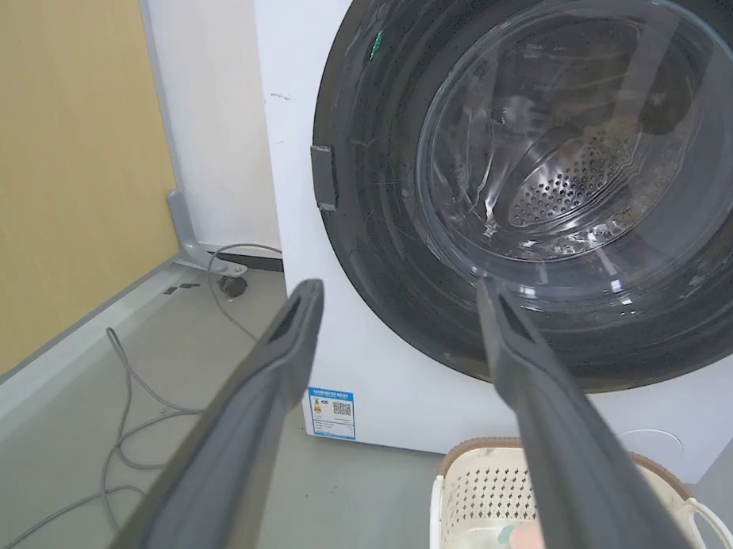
Checking: how far is the yellow wall panel at (22, 190) from my camera right now? Answer: 0.717 m
Taking the point at (382, 71) as the reference, how far behind it is the point at (523, 143) in depth? Answer: 0.069 m
Is the point at (692, 20) or is the point at (162, 251) the farther one from the camera? Answer: the point at (162, 251)
Estimate the distance from the camera to the point at (432, 215). Answer: 0.426 m
the point at (137, 148) further than 0.5 m from cam Answer: yes
Checking: how far is the point at (427, 336) from my camera right now? Answer: 0.441 m
